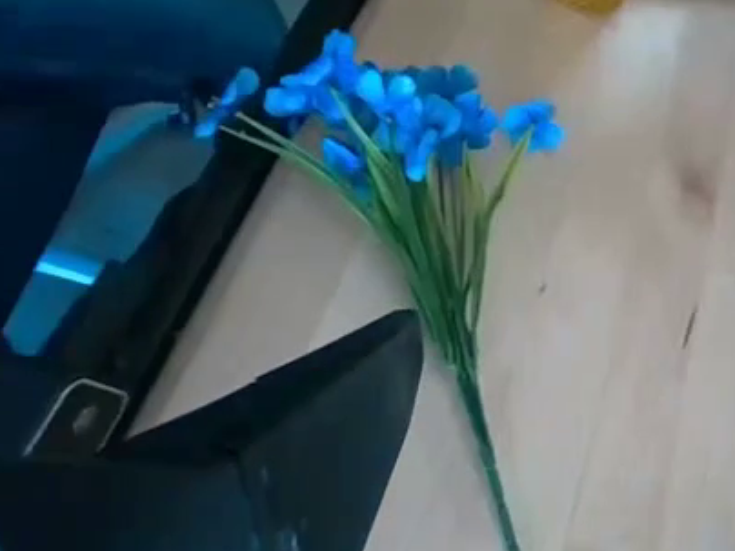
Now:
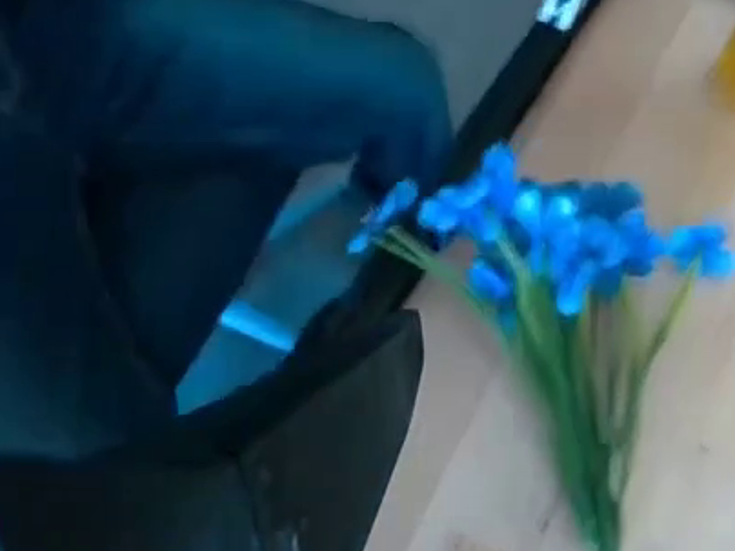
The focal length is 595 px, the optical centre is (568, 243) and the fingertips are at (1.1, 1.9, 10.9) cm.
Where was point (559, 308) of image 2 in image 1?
[408, 175]
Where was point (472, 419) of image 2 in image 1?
[339, 282]
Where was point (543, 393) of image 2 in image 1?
[400, 250]
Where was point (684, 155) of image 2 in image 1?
[514, 41]
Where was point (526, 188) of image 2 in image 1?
[369, 68]
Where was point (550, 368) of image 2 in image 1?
[404, 228]
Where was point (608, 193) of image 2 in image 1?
[446, 75]
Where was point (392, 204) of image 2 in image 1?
[234, 91]
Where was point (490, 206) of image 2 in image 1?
[335, 86]
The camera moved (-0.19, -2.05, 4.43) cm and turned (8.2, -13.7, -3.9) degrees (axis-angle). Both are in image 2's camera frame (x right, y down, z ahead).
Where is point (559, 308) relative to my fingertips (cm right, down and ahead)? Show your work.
Same point in image 1: (408, 175)
Lens distortion: small
Without the rotation = (408, 175) rotated by (-8.2, 13.7, 3.9) degrees = (557, 256)
Parallax in y = 256 - 308 = -52 px
Pixels from centre = 256 - 243 = 13 px
Depth = (focal length * move down - pixels from centre * move ahead) / parallax = (595 * (-2.05) - 13 * 4.43) / (-52) = (-1219.75 - 57.59) / (-52) = -1277.34 / (-52) = 24.6 cm
Right of the camera = (x - centre x) * depth / focal length = (559 - 568) * 24.6 / 595 = -0.4 cm
Down from the camera = (y - centre y) * depth / focal length = (308 - 243) * 24.6 / 595 = 2.7 cm
From the fingertips = (right, down, depth) - fingertips = (-0.4, 2.7, 24.6) - (1.1, 1.9, 10.9) = (-1.5, 0.8, 13.7) cm
Would the fingertips close on that exact spot? no
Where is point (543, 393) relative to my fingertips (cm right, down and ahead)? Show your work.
Same point in image 1: (400, 250)
Lens distortion: small
Without the rotation = (400, 250) rotated by (-8.2, 13.7, 3.9) degrees = (543, 328)
Parallax in y = 328 - 393 = -65 px
Pixels from centre = 328 - 243 = 85 px
Depth = (focal length * move down - pixels from centre * move ahead) / parallax = (595 * (-2.05) - 85 * 4.43) / (-65) = (-1219.75 - 376.55) / (-65) = -1596.3 / (-65) = 24.6 cm
Right of the camera = (x - centre x) * depth / focal length = (543 - 568) * 24.6 / 595 = -1.0 cm
Down from the camera = (y - centre y) * depth / focal length = (393 - 243) * 24.6 / 595 = 6.2 cm
From the fingertips = (right, down, depth) - fingertips = (-1.0, 6.2, 24.6) - (1.1, 1.9, 10.9) = (-2.1, 4.3, 13.7) cm
Would the fingertips close on that exact spot? no
